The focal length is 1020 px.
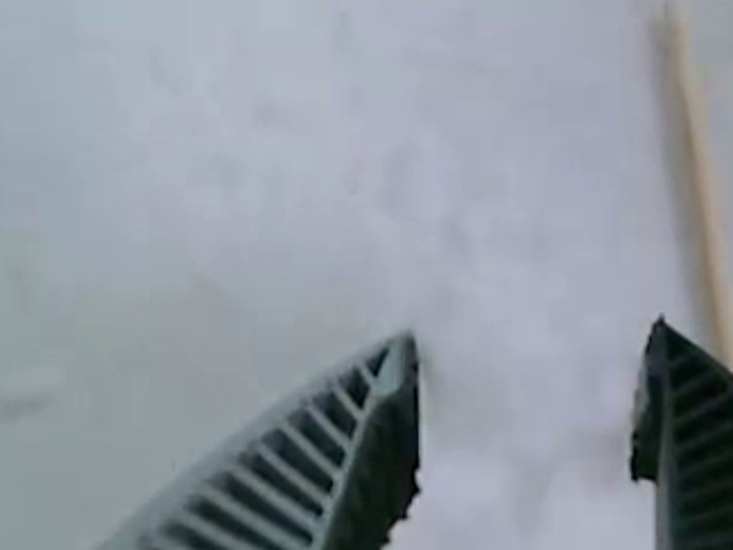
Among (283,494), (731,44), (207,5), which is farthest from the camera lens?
(207,5)

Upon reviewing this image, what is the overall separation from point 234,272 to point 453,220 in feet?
0.161

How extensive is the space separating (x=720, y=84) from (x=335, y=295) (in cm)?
9.4

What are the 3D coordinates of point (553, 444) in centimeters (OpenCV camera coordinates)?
(3.6, 3.3, 20.0)

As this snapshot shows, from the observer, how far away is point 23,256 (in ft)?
0.790

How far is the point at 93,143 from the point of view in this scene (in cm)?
24.5

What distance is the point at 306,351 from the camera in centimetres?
21.8

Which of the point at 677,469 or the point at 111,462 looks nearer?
the point at 677,469

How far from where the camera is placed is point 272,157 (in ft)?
0.762

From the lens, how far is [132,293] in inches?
9.12

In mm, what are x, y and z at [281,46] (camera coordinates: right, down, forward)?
(-20, -54, 240)

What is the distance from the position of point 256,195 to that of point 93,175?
0.132 feet

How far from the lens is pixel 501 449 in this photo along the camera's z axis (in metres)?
0.203

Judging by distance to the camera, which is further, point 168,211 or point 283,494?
point 168,211

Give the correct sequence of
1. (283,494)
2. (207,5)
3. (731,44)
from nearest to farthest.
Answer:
(283,494), (731,44), (207,5)

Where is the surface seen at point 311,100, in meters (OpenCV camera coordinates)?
(-0.013, -0.040, 0.234)

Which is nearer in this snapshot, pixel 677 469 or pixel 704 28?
pixel 677 469

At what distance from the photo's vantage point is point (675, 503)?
0.100m

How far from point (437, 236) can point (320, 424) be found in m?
0.107

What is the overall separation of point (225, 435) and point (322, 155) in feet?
0.207

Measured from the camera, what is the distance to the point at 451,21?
23.0cm

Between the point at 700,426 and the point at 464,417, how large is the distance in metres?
0.097

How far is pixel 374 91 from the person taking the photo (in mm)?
230
